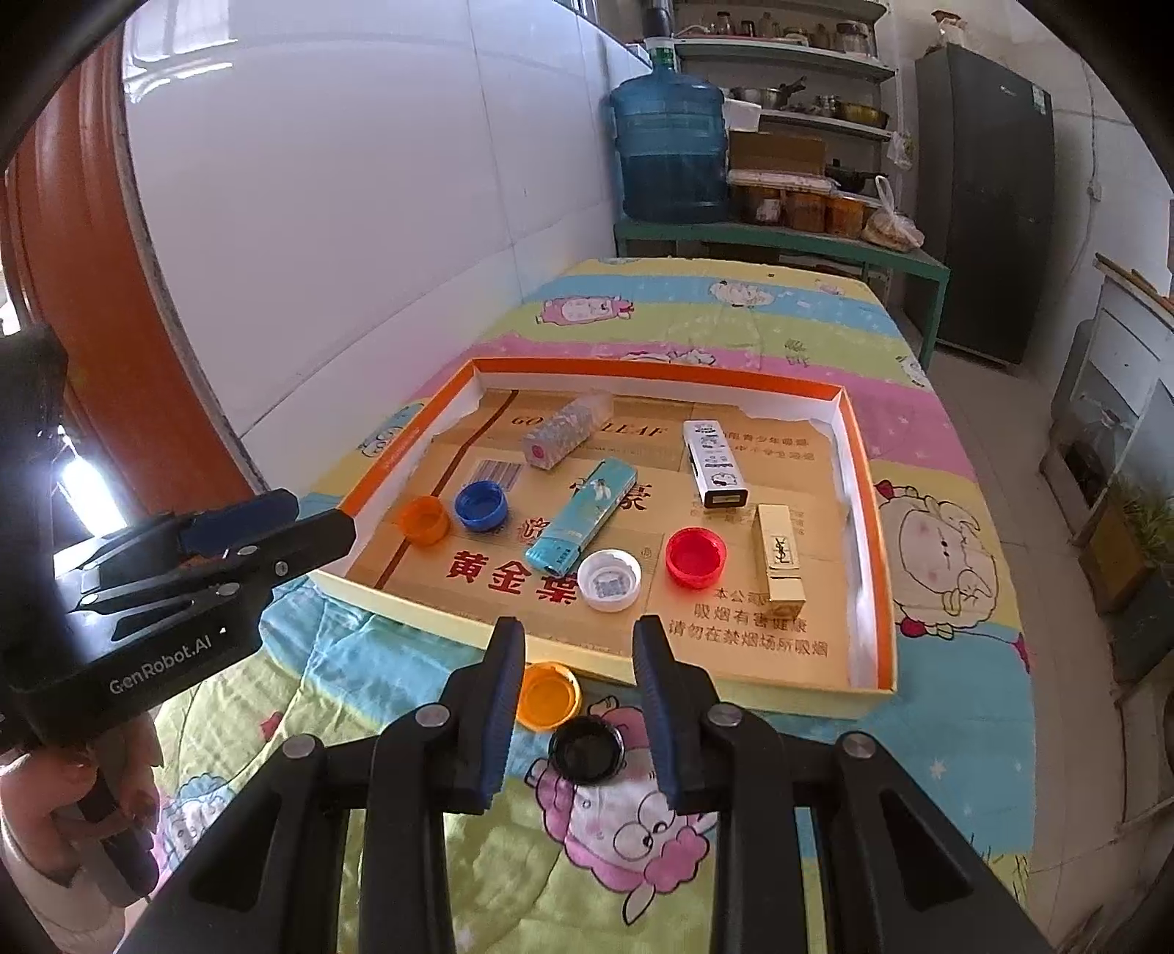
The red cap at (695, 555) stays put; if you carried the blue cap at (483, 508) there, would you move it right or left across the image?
right
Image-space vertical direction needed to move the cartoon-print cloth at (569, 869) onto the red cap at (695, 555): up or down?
up
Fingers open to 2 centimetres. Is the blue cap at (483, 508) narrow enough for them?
no
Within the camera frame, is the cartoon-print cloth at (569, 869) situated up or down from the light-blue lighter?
down
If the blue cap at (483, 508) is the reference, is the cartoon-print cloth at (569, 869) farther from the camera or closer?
closer
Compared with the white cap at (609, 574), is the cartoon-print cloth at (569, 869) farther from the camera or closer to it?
closer
